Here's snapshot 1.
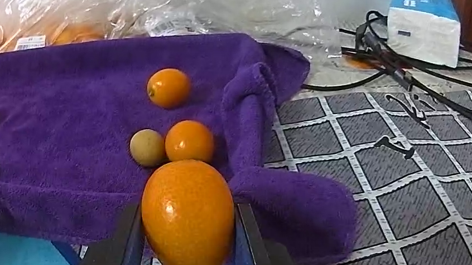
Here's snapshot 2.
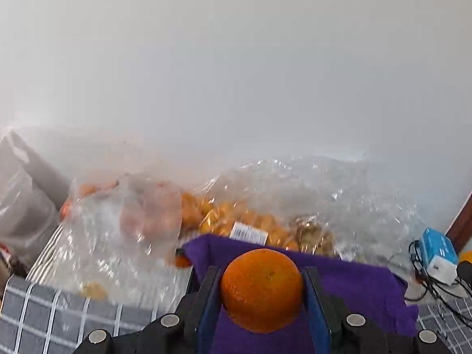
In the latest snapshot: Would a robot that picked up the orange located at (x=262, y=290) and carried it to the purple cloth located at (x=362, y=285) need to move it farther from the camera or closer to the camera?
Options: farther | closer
farther

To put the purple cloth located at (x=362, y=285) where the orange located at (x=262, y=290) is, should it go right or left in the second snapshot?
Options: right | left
left

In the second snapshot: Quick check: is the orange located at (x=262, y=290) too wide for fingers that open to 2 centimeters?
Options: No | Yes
Yes

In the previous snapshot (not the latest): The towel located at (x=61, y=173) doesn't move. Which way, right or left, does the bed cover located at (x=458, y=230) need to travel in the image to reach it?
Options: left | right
left

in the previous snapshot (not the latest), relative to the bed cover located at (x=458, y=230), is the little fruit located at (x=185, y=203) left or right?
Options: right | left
left

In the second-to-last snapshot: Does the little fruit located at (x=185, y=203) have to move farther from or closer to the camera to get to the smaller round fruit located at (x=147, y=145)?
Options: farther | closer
farther

